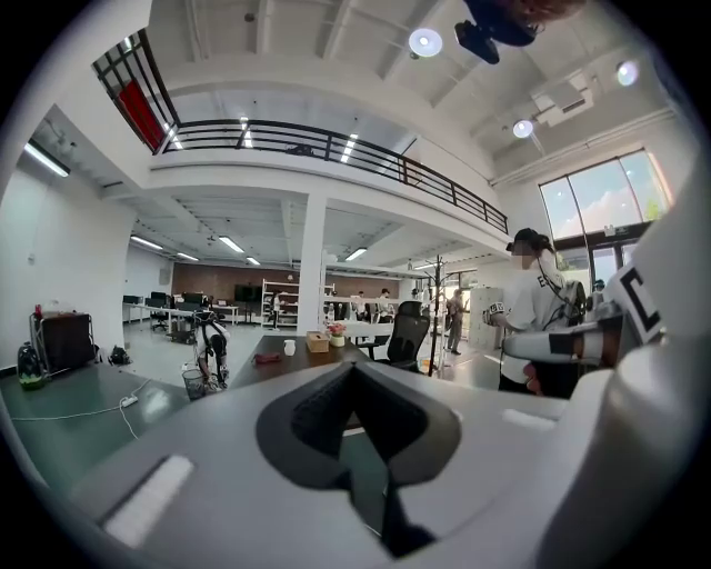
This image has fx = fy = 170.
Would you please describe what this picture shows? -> A wide fisheye view from a gripper shows a bright, high-ceilinged workspace with desks, an office chair, a railed upper level and a person in a cap and white T-shirt on the right.
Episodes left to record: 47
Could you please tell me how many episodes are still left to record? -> There are 47 episodes left to record.
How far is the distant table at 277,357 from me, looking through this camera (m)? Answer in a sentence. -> The camera is 0.9m from the distant table at 277,357.
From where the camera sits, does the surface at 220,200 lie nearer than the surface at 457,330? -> Yes.
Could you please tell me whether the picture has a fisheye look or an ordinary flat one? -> A fisheye look
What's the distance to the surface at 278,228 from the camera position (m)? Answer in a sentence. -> It's roughly 3.2m from the lens.
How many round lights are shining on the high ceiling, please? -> Three
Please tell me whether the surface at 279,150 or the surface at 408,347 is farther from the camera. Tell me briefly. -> Farther: the surface at 279,150
